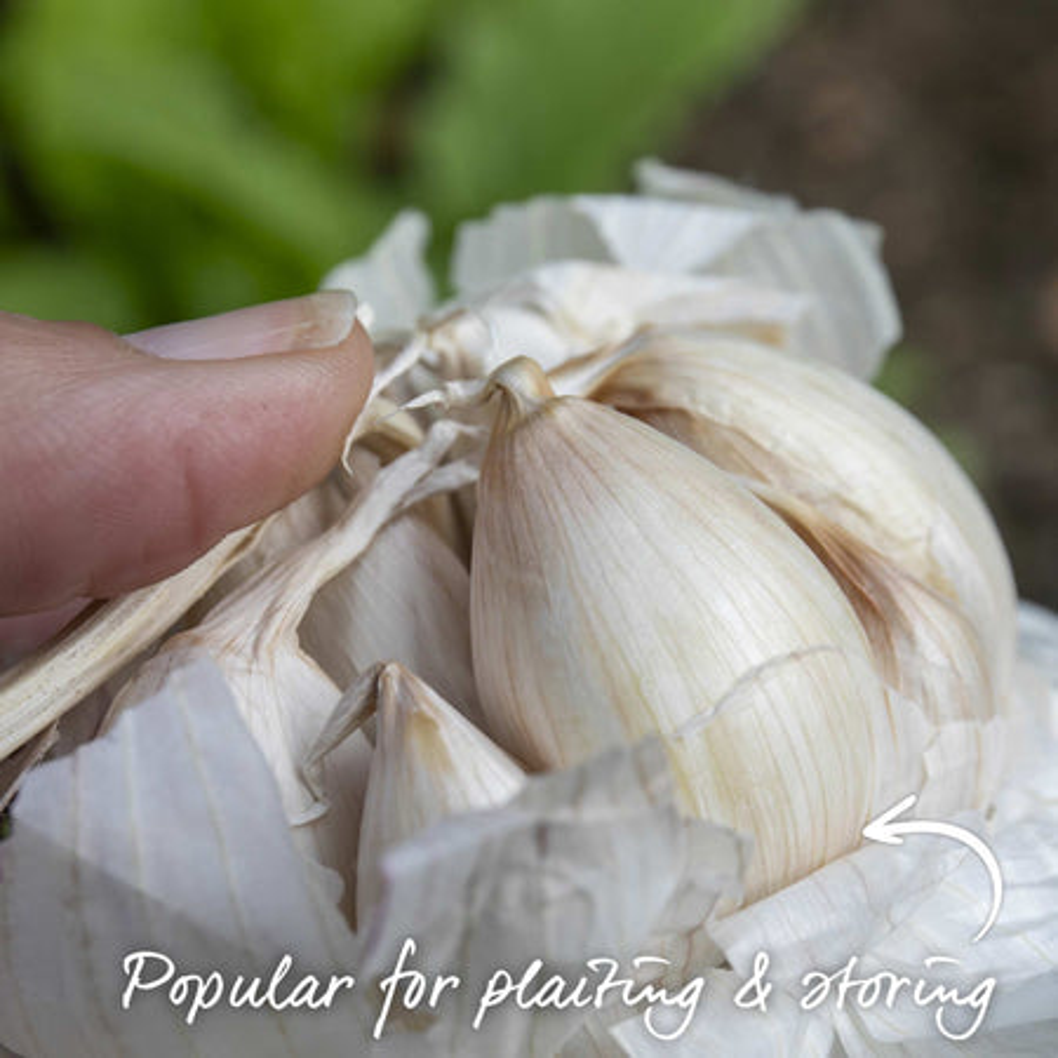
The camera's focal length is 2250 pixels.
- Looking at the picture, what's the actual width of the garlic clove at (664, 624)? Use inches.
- The garlic clove at (664, 624): about 0.8 inches.
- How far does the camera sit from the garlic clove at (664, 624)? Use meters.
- That's 0.132 meters.
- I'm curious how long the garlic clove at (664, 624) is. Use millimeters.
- Roughly 35 millimeters.
